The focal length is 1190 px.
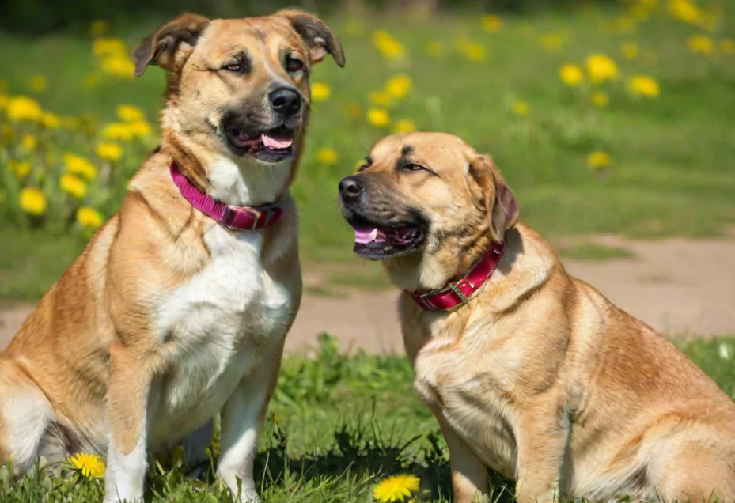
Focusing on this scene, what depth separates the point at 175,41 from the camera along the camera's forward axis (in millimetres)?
4905

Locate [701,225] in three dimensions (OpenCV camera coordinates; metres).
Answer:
(2.76, -0.21, 9.79)

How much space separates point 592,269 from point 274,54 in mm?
4312

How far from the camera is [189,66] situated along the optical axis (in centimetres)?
487

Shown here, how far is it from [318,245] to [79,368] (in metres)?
4.55

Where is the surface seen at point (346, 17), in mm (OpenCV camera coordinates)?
(-288, -3272, 16629)

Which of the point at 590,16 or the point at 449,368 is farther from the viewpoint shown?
the point at 590,16

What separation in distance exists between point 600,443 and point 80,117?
720 centimetres

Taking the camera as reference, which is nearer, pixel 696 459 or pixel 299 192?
pixel 696 459

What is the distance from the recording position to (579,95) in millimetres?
12729

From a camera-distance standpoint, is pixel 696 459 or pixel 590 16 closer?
pixel 696 459

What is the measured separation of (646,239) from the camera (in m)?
9.52

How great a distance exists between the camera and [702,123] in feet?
42.6

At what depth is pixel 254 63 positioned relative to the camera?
15.9ft

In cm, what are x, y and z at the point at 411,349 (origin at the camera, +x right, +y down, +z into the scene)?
(17, 39, 473)

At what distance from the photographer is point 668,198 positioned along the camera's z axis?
1052cm

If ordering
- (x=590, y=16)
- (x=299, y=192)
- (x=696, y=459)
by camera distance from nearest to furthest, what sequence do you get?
(x=696, y=459) < (x=299, y=192) < (x=590, y=16)

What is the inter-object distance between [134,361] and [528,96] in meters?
9.15

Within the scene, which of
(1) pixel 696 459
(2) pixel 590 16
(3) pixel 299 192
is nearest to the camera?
(1) pixel 696 459

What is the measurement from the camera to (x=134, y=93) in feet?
42.0

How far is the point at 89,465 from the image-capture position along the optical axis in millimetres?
4589

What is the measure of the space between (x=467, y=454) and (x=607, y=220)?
5499 millimetres

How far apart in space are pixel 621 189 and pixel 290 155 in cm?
662
